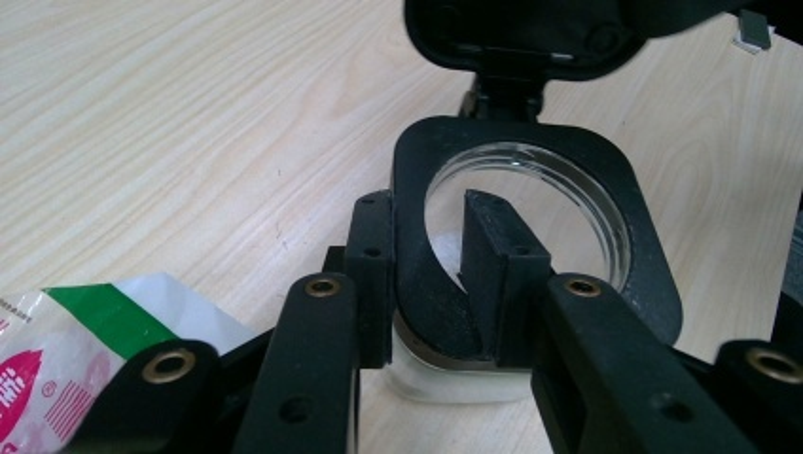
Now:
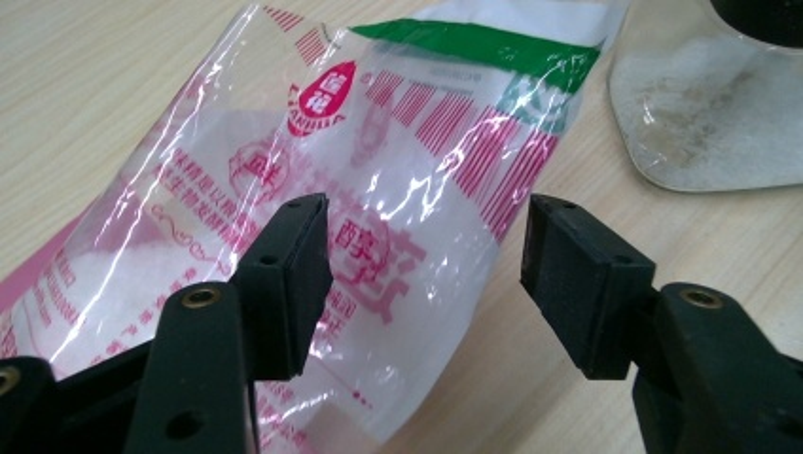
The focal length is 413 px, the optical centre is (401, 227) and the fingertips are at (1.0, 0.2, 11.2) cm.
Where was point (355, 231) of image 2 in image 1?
out of view
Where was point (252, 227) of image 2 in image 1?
out of view
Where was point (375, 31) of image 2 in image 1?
[71, 302]
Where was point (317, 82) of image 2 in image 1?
out of view
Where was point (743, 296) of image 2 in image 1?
out of view
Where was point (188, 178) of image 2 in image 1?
out of view
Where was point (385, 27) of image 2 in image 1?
[83, 297]
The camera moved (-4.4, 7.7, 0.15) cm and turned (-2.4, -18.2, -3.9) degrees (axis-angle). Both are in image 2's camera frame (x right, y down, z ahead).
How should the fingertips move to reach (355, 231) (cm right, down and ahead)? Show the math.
Same point in image 1: out of view, so can't triangulate
Depth by eye ≈ 10.5 cm
Right of the camera = (x - centre x) * depth / focal length = (355 - 401) * 10.5 / 413 = -1.2 cm
Down from the camera = (y - centre y) * depth / focal length = (231 - 227) * 10.5 / 413 = 0.1 cm
Offset = (right, down, depth) - fingertips = (-1.2, 0.1, 10.5) - (1.0, 0.2, 11.2) = (-2.2, -0.1, -0.7) cm
If I closed now, would that point be between the fingertips? maybe
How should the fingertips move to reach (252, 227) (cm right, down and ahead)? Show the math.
Same point in image 1: out of view, so can't triangulate
Depth by eye ≈ 11.6 cm
Right of the camera = (x - centre x) * depth / focal length = (252 - 401) * 11.6 / 413 = -4.2 cm
Down from the camera = (y - centre y) * depth / focal length = (227 - 227) * 11.6 / 413 = 0.0 cm
Offset = (right, down, depth) - fingertips = (-4.2, 0.0, 11.6) - (1.0, 0.2, 11.2) = (-5.2, -0.2, 0.4) cm
If I closed now, would that point be between the fingertips? no
